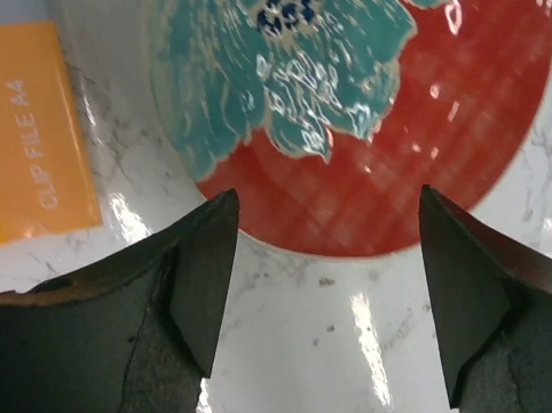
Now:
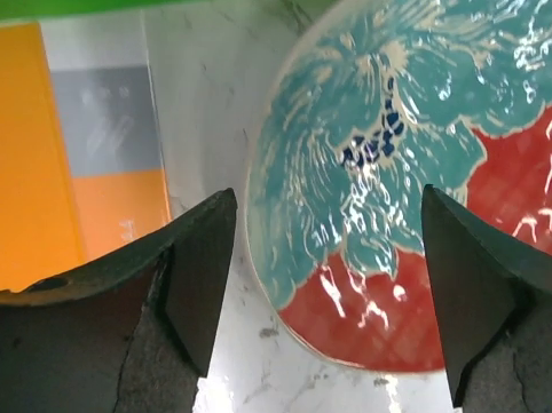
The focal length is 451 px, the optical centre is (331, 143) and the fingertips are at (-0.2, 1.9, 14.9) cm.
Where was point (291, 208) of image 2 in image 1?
[203, 72]
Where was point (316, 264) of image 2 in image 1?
[239, 139]
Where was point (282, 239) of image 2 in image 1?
[195, 105]
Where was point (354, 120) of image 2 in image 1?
out of view
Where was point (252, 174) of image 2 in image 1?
[150, 20]
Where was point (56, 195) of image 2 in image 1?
out of view
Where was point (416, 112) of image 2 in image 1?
out of view
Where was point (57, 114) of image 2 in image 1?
out of view
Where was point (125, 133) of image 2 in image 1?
out of view
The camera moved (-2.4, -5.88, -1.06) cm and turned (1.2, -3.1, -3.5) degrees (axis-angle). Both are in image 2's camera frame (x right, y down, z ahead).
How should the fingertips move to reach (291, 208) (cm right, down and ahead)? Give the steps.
Same point in image 1: (203, 72)
Lens distortion: small
Without the rotation = (203, 72) rotated by (-1.2, 3.1, 3.5) degrees = (234, 76)
Disparity in y = 76 - 208 = -132 px
Pixels from centre = 76 - 143 = -67 px
Depth = (focal length * move down - pixels from centre * move ahead) / disparity = (451 * (-5.88) - (-67) * (-1.06)) / (-132) = (-2651.88 - 71.02) / (-132) = -2722.9 / (-132) = 20.6 cm
Right of the camera = (x - centre x) * depth / focal length = (291 - 331) * 20.6 / 451 = -1.8 cm
Down from the camera = (y - centre y) * depth / focal length = (208 - 143) * 20.6 / 451 = 3.0 cm
From the fingertips = (right, down, depth) - fingertips = (-1.8, 3.0, 20.6) - (-0.2, 1.9, 14.9) = (-1.6, 1.1, 5.7) cm
Between the fingers? no
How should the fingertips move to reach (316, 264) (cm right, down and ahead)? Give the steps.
Same point in image 1: (239, 139)
Lens distortion: small
Without the rotation = (239, 139) rotated by (-1.2, 3.1, 3.5) degrees = (264, 144)
Disparity in y = 144 - 264 = -120 px
Pixels from centre = 144 - 143 = 1 px
Depth = (focal length * move down - pixels from centre * move ahead) / disparity = (451 * (-5.88) - 1 * (-1.06)) / (-120) = (-2651.88 - (-1.06)) / (-120) = -2650.82 / (-120) = 22.1 cm
Right of the camera = (x - centre x) * depth / focal length = (316 - 331) * 22.1 / 451 = -0.7 cm
Down from the camera = (y - centre y) * depth / focal length = (264 - 143) * 22.1 / 451 = 5.9 cm
From the fingertips = (right, down, depth) - fingertips = (-0.7, 5.9, 22.1) - (-0.2, 1.9, 14.9) = (-0.5, 4.0, 7.2) cm
Between the fingers? no
